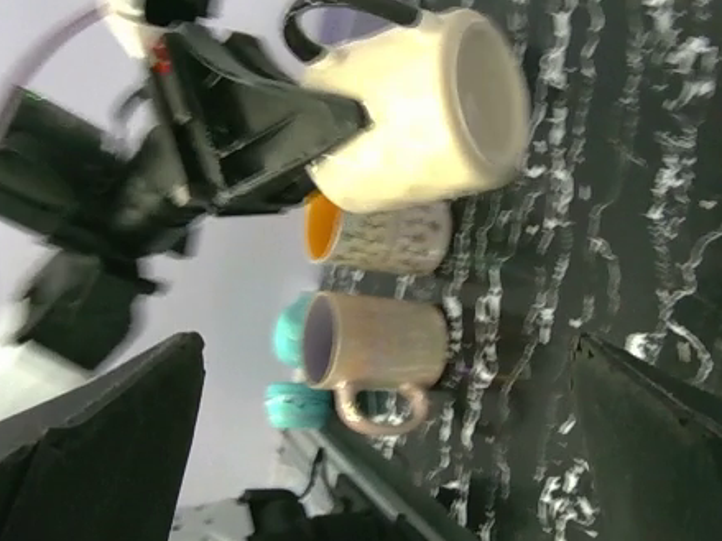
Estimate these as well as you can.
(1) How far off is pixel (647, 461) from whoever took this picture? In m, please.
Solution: 0.102
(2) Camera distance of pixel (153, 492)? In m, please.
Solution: 0.120
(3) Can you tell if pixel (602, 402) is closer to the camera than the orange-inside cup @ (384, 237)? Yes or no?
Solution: Yes.
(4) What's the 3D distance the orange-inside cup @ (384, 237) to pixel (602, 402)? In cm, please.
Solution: 46.2
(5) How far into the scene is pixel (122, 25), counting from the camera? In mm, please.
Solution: 361
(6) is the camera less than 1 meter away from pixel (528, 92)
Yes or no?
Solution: Yes.
